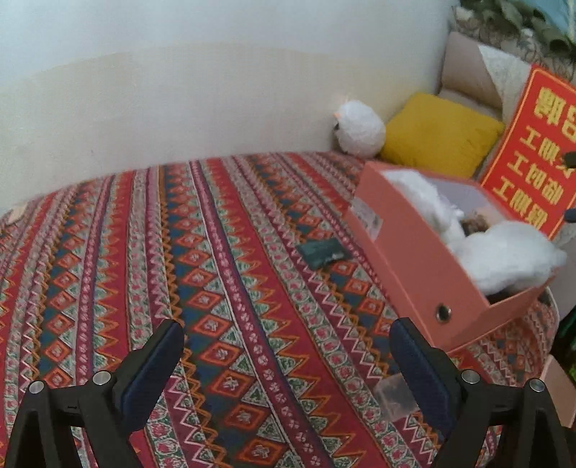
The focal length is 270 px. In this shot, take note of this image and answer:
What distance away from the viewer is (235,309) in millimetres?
307

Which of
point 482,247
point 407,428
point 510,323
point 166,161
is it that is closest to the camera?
point 407,428

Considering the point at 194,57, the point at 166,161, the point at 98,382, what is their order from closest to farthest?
the point at 98,382
the point at 194,57
the point at 166,161

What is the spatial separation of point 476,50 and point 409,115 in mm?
370

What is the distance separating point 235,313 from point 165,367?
0.762 ft

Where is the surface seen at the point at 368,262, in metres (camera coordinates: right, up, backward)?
(0.121, -0.036, -0.410)

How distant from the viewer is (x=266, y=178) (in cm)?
55.7

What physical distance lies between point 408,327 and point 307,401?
19.9 centimetres

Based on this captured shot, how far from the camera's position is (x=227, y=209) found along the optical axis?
452 mm

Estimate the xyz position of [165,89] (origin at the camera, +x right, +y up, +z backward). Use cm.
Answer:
(-29.2, 34.8, -49.8)

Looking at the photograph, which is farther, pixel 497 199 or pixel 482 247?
pixel 497 199

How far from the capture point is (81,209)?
0.396 m

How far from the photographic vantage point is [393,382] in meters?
0.241

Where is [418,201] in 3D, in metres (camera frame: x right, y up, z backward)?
(0.174, 0.052, -0.332)

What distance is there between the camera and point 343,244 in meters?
0.431

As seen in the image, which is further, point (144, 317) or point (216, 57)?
point (216, 57)

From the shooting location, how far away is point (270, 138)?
0.704m

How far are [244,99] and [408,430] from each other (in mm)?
723

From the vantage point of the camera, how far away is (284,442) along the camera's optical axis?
197 millimetres

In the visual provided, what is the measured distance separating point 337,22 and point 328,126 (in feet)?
1.075

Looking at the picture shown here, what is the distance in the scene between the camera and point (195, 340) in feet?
0.872

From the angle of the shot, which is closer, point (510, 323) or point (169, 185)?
point (510, 323)

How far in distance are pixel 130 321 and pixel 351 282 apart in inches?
11.67
